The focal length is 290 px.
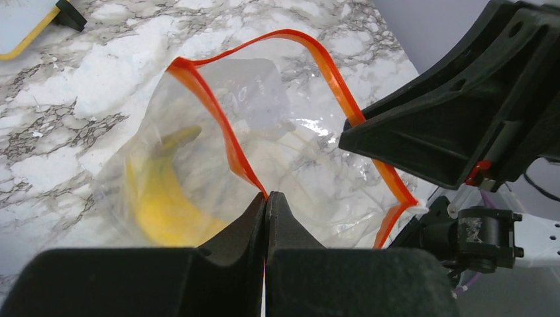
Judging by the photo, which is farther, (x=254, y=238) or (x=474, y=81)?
(x=474, y=81)

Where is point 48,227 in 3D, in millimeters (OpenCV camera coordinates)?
(-242, 72, 298)

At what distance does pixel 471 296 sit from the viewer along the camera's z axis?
20.34 inches

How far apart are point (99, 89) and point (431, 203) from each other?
0.569 m

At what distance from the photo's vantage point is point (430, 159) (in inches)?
7.30

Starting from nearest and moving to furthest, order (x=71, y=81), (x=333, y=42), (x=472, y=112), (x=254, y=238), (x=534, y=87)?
(x=254, y=238) < (x=534, y=87) < (x=472, y=112) < (x=71, y=81) < (x=333, y=42)

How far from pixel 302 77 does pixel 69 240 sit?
0.386 meters

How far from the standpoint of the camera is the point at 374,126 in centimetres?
18.5

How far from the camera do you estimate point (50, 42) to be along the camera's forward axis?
13.54 inches

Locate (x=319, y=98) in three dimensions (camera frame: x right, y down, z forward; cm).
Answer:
(6.5, -10.0, 48.1)

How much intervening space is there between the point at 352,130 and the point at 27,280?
183mm

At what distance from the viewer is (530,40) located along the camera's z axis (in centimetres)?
13.2

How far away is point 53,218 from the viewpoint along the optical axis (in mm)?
302

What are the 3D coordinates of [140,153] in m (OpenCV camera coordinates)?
(-0.169, -0.006, 0.347)

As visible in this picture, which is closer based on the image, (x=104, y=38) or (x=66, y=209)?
(x=66, y=209)

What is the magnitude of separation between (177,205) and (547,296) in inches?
30.76

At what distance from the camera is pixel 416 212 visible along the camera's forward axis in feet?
1.692

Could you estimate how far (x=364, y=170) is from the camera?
45.8 centimetres

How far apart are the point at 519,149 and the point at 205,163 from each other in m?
0.325

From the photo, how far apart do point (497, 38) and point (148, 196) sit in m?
0.339

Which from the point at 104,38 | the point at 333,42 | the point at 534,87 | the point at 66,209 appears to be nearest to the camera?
the point at 534,87

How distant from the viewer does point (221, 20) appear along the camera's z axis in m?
0.450

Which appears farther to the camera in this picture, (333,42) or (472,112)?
(333,42)
